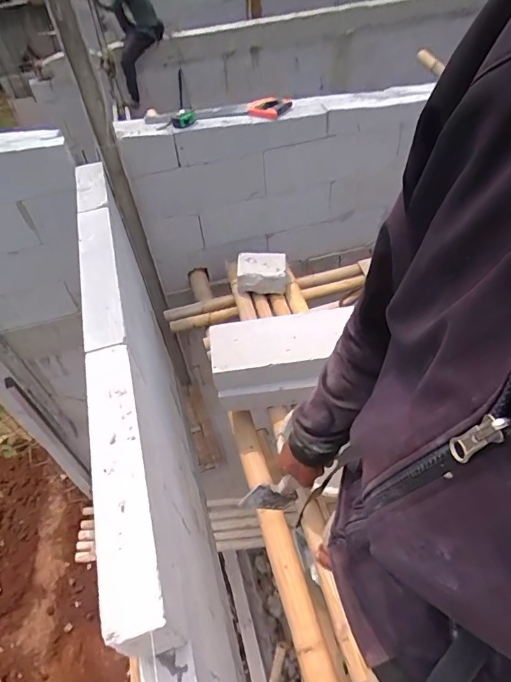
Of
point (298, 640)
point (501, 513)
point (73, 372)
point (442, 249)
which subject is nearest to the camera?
point (501, 513)

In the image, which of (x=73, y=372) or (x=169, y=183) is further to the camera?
(x=73, y=372)

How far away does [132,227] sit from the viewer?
176.2cm

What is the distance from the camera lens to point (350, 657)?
1.086 m

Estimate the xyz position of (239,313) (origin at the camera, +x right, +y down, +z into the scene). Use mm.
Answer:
(-71, -119, 1944)

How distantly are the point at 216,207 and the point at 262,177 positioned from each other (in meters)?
0.227

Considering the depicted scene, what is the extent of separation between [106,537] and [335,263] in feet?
5.905

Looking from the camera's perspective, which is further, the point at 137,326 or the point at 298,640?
the point at 137,326

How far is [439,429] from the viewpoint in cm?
23.2

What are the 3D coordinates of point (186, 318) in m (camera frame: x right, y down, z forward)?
(-0.288, -0.091, 1.872)

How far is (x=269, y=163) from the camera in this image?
180.4cm

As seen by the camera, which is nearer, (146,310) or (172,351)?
(146,310)

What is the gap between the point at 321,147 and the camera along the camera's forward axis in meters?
1.795

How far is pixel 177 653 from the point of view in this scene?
2.725ft

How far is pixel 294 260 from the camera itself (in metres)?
2.178

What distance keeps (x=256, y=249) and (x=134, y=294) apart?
0.595 meters

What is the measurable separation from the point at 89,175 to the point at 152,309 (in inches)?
25.39

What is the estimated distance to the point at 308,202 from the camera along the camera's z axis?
1970 millimetres

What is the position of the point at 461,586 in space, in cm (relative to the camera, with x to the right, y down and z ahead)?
(11.1, 13.2, 24.2)

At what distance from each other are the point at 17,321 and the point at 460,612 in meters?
2.148

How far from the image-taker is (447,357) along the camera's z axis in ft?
0.743

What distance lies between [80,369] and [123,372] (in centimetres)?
155.1

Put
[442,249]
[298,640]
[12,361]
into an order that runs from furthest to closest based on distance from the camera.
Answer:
1. [12,361]
2. [298,640]
3. [442,249]
